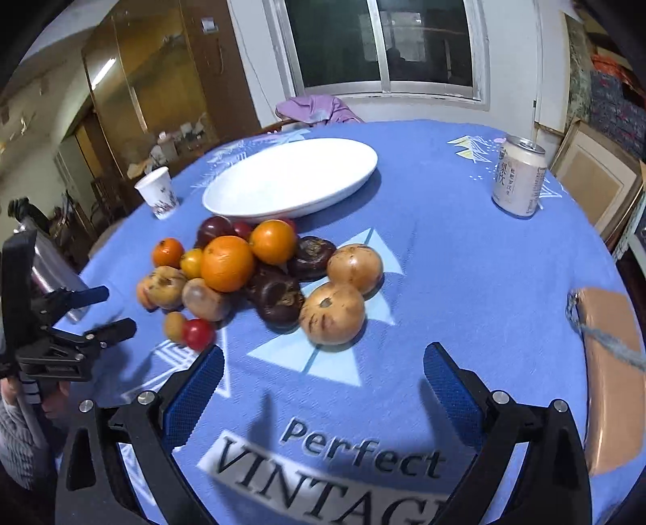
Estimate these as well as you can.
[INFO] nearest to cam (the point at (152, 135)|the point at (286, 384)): the point at (286, 384)
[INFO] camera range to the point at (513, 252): 20.0 cm
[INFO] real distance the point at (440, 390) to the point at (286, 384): 10.6 cm
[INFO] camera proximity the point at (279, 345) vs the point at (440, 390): the point at (440, 390)
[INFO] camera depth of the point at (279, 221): 20.2 cm
